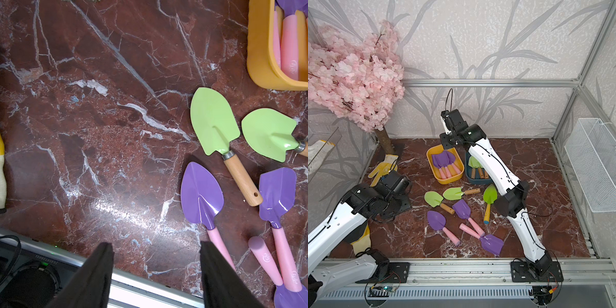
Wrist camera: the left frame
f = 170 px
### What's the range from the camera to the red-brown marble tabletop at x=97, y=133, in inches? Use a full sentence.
Relative to the camera, the red-brown marble tabletop at x=97, y=133 sits at a depth of 10.2 in.

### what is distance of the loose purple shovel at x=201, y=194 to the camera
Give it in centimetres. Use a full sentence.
From the lens, the loose purple shovel at x=201, y=194 is about 28.1 cm away.

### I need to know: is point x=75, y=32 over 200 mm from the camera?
Yep.

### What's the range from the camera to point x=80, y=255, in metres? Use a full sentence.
The distance between the lens and point x=80, y=255 is 0.274 m.

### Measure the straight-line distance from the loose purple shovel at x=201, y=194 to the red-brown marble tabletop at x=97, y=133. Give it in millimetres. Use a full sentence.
distance from the loose purple shovel at x=201, y=194 to the red-brown marble tabletop at x=97, y=133 is roughly 187 mm

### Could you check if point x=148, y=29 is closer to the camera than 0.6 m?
Yep.

